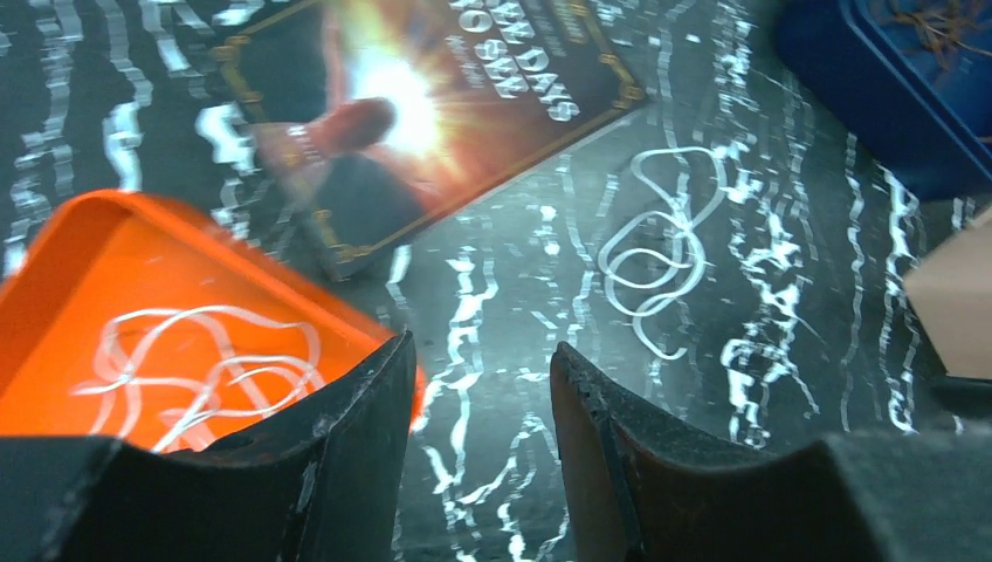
Q: Find the displacement vector from the gripper fingertips to the book, in mm, with components along the camera axes, x right, y up, z backward.
A: (-40, 122, -131)
